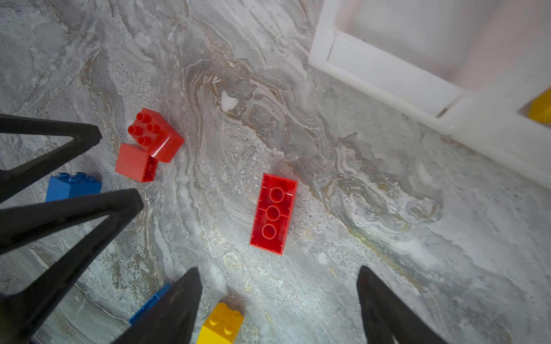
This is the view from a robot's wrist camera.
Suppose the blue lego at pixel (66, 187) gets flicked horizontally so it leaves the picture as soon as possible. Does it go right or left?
left
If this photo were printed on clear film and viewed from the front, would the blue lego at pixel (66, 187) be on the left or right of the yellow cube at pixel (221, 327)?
left
